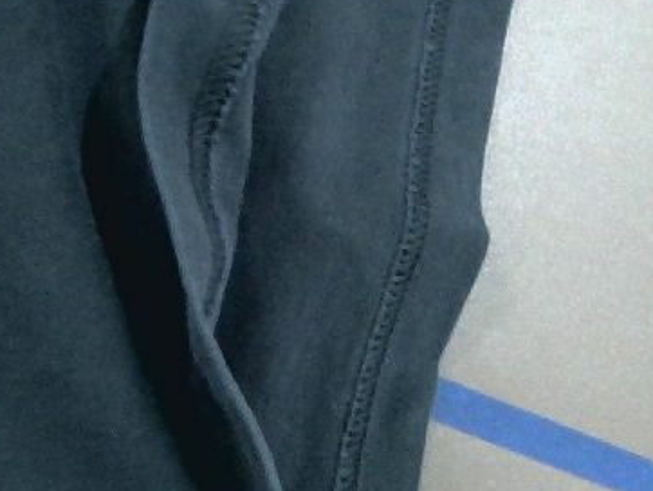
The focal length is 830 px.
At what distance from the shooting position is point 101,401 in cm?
15.7

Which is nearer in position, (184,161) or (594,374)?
(184,161)

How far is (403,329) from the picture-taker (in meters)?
0.182

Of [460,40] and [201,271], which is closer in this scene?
[201,271]

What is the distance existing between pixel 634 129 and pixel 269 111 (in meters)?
0.096

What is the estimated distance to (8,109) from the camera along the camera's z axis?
166 millimetres

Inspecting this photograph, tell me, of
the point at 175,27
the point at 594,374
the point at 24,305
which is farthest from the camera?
the point at 594,374

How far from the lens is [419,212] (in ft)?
0.619

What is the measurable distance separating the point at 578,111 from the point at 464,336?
66 mm

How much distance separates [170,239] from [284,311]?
28 millimetres

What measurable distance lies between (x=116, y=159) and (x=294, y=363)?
5.6 centimetres

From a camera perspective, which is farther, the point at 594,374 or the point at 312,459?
the point at 594,374

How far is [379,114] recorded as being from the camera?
194 millimetres

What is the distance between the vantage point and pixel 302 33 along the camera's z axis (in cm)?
19.0

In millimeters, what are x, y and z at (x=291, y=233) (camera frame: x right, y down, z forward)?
(-8, -2, 177)

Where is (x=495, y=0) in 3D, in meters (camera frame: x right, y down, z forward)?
(0.041, -0.060, 0.213)

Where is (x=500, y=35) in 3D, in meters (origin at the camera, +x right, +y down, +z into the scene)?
(0.043, -0.052, 0.212)

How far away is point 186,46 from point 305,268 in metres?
0.054

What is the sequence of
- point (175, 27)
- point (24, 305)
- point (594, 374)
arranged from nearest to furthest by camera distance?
point (24, 305) → point (175, 27) → point (594, 374)

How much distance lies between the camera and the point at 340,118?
189 millimetres

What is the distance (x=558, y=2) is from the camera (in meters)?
0.220

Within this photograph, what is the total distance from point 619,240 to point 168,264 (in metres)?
0.112

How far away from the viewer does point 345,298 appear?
17.7cm
